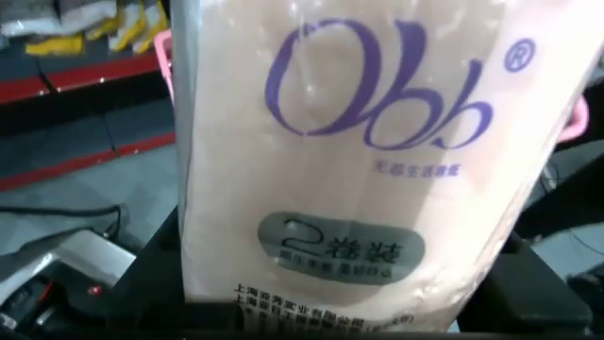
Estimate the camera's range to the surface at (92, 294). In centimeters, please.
I'd estimate 82.0 cm.

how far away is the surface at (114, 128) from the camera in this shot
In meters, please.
Maybe 1.040 m.

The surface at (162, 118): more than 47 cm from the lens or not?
yes

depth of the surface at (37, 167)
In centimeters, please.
Its depth is about 99.2 cm.

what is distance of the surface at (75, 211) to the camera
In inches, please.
Around 40.9 in.

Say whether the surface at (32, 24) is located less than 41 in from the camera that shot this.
yes

